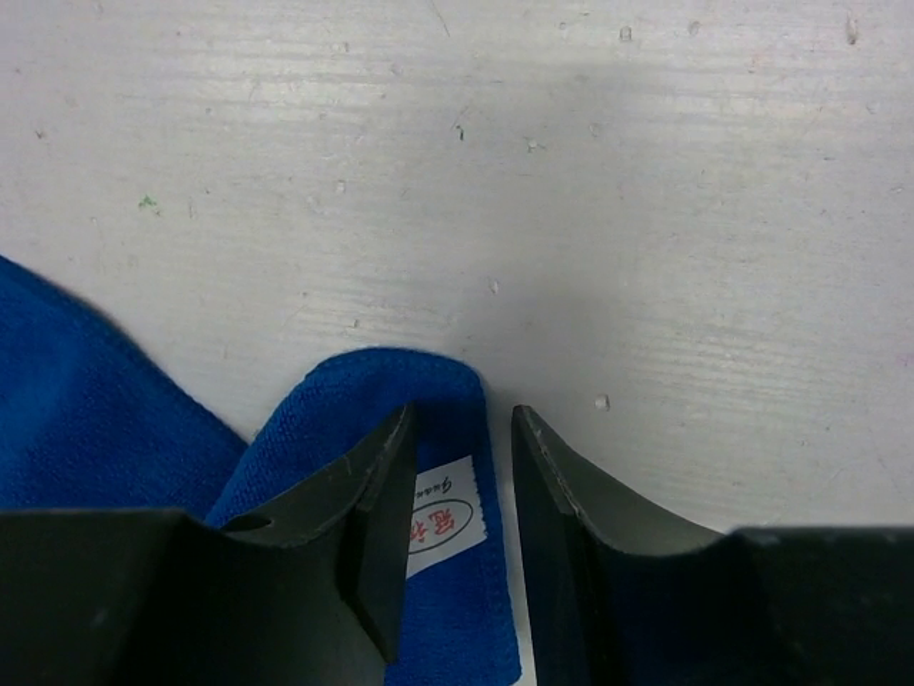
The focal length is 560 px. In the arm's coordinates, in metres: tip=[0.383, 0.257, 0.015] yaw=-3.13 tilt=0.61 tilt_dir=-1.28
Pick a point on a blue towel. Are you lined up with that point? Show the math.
Blue towel: at (100, 402)
Spot straight below the gripper: (464, 417)
Offset right in the picture ≈ -0.103 m
Offset up in the picture ≈ 0.000 m
Picture right, in the arm's axes = (cos(yaw), sin(yaw)) = (cos(-3.13), sin(-3.13)) = (-1.000, -0.012)
Picture up, in the arm's axes = (-sin(yaw), cos(yaw)) = (0.012, -1.000)
Move = offset right * picture right + offset up * picture up = -0.103 * (-1.000, -0.012) + 0.000 * (0.012, -1.000) = (0.103, 0.001) m
Goal = tip + move = (0.383, 0.257) + (0.103, 0.001) = (0.486, 0.258) m
Length of the move = sqrt(0.103^2 + 0.001^2) = 0.103 m
Lined up (within 0.02 m)? 0.103 >= 0.02, so no
